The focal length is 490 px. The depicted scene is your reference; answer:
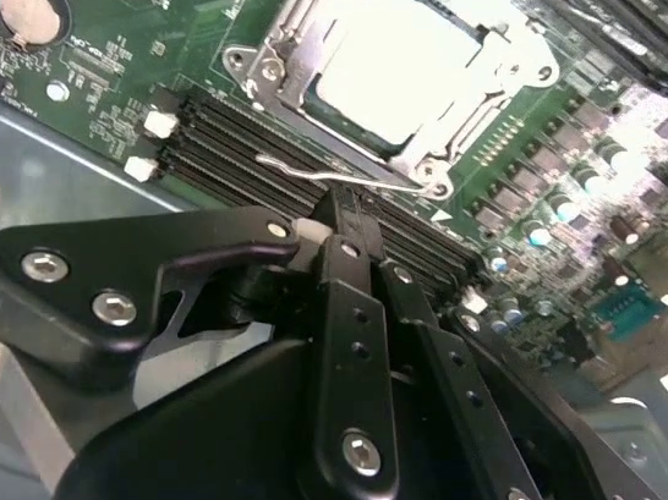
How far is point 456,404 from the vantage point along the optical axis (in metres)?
0.081

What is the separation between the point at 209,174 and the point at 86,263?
127 millimetres

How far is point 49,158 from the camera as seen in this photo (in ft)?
0.579

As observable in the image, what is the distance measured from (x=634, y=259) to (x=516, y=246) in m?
0.050

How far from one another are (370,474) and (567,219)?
0.168 meters

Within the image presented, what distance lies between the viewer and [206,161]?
0.189 m

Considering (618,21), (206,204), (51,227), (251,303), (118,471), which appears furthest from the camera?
(206,204)

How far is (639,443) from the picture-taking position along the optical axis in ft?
0.621

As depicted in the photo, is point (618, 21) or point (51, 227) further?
point (618, 21)

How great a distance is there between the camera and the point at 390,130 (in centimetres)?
17.7

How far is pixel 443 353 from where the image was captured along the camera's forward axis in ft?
0.308

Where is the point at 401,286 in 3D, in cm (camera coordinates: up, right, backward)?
(-0.9, 1.6, -11.9)

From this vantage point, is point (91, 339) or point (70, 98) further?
point (70, 98)

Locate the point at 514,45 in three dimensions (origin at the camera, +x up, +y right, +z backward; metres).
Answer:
(0.069, 0.061, -0.165)

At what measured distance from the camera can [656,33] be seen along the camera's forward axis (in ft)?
0.534

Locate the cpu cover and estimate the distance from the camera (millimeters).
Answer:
[406,54], 162 millimeters

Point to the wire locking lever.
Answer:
(333, 176)

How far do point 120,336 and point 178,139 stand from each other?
0.125 metres

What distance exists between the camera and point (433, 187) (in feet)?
0.653
